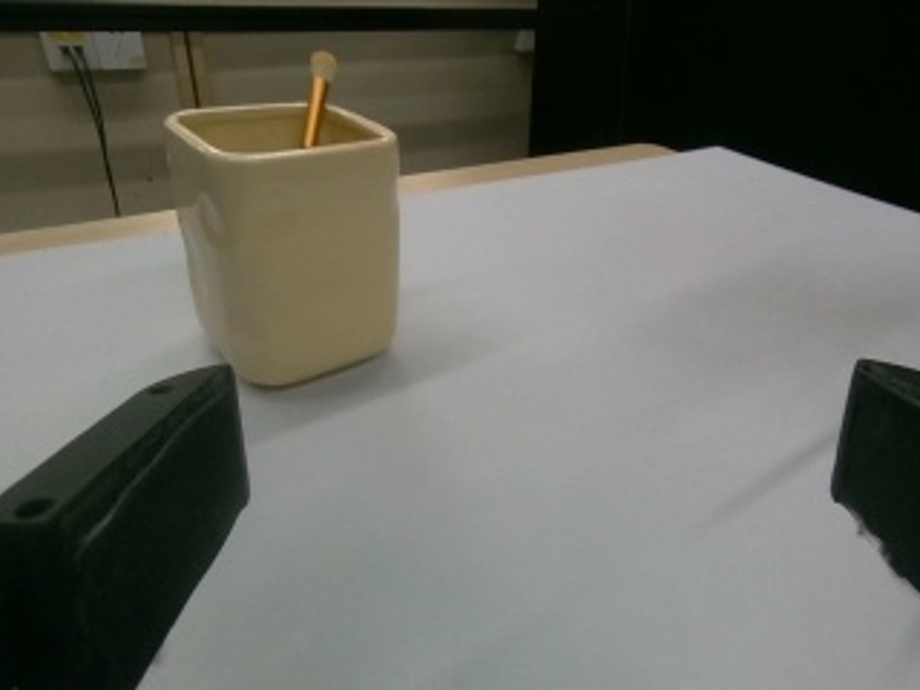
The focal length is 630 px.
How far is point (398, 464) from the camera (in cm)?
25.7
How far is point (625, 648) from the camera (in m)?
0.195
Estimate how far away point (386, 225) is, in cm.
27.8
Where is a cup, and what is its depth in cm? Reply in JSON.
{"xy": [286, 208], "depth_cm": 24.3}
